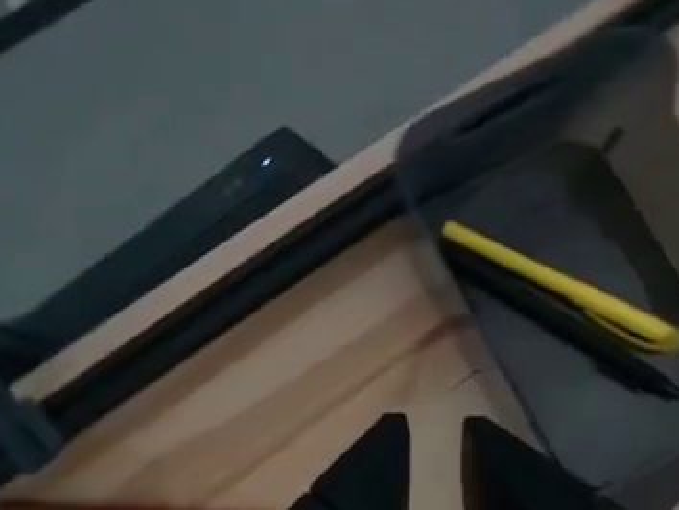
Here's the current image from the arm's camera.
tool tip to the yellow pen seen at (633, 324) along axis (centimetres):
20.1
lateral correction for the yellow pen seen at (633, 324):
right
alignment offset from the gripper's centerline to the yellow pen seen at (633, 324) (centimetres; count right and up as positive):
[11.3, -4.3]
